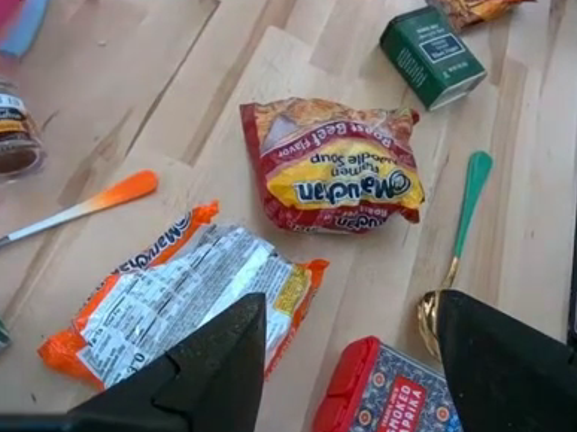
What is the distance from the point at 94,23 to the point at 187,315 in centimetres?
24.4

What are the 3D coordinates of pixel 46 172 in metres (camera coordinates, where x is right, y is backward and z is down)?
(-0.157, -0.321, -0.028)

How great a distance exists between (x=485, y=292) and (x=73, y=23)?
1.227 ft

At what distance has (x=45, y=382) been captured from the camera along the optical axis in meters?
0.274

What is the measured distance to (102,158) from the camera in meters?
0.333

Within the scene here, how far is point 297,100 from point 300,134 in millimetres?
41

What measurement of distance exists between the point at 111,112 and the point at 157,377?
0.316m

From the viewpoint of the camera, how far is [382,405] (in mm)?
270

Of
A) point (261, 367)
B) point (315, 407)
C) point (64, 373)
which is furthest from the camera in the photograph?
point (315, 407)

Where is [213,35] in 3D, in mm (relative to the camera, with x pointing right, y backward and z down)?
(-60, -397, -147)

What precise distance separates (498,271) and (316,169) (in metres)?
0.177

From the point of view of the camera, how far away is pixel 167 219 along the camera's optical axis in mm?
328

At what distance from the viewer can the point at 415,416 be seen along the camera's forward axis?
272 millimetres

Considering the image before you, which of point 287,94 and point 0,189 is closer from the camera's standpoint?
point 0,189

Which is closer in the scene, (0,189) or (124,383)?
(124,383)

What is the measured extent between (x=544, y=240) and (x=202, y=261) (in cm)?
29.5

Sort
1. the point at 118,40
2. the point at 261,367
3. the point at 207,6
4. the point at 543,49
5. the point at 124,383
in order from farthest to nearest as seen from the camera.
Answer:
1. the point at 543,49
2. the point at 207,6
3. the point at 118,40
4. the point at 261,367
5. the point at 124,383

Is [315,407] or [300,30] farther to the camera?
[300,30]

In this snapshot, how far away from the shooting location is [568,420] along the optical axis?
5.9cm

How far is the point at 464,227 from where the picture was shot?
1.262 feet

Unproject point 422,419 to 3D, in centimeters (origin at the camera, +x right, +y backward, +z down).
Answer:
(7.8, -27.3, 11.8)

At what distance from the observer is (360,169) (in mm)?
329

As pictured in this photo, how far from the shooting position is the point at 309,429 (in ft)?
0.977
